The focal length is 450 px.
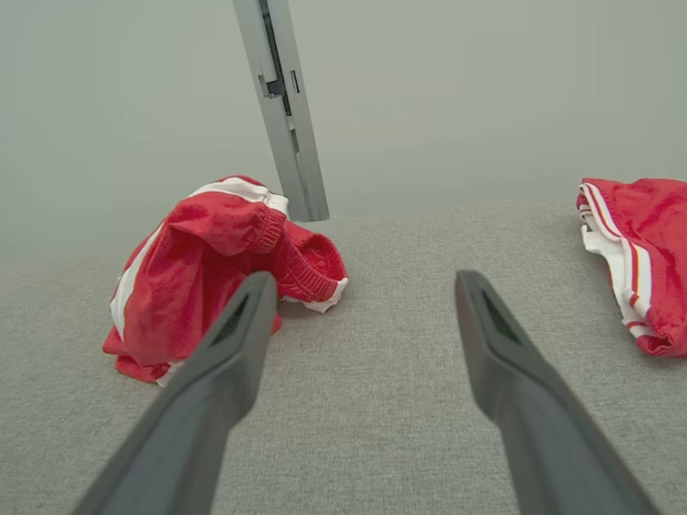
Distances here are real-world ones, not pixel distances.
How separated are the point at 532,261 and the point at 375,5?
19.14 inches

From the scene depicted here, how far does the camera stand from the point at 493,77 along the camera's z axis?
695 millimetres

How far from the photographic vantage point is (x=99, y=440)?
0.926 ft

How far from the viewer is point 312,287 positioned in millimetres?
331

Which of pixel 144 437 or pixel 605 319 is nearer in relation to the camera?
pixel 144 437

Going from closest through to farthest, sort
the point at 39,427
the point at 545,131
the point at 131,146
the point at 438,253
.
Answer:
1. the point at 39,427
2. the point at 438,253
3. the point at 545,131
4. the point at 131,146

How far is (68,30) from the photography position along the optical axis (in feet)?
2.389

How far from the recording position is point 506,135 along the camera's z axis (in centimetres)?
73.9

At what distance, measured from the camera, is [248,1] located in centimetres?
68.1

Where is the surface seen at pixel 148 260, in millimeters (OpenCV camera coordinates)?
(-117, 2, 276)

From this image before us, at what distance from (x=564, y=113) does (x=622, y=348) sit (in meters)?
0.550

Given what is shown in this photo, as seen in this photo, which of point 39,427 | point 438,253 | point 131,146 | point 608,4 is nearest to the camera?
point 39,427

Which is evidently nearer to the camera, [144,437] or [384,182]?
[144,437]

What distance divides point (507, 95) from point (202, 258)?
60.5 centimetres

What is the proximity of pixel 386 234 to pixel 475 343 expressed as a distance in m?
0.370

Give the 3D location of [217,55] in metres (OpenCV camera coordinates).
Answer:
(-0.202, -0.326, 0.725)

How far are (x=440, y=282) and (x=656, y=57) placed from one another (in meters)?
0.584

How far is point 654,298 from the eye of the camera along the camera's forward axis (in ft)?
0.898

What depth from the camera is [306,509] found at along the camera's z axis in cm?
22.6

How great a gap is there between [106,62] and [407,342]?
28.76 inches

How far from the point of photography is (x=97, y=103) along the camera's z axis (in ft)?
2.580

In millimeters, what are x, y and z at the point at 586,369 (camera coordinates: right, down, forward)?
(144, 66, 267)
